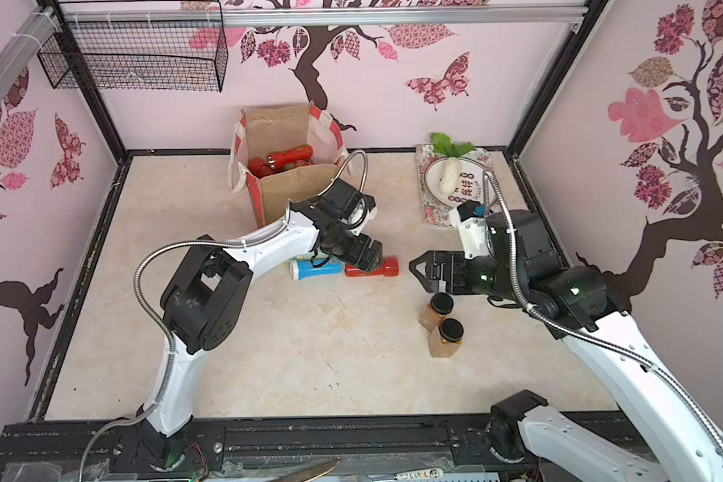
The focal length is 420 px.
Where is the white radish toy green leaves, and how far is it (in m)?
(453, 152), 1.191 m
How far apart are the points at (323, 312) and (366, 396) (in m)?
0.19
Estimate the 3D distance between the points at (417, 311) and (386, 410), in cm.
22.0
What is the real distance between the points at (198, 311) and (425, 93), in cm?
89.8
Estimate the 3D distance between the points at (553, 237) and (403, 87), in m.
0.57
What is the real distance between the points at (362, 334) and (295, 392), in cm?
18.3
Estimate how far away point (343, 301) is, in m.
0.94
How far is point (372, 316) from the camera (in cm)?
91.8
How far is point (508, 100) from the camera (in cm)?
118.2
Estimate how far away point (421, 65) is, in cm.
107.9
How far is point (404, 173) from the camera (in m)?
1.18
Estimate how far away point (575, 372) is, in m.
0.84
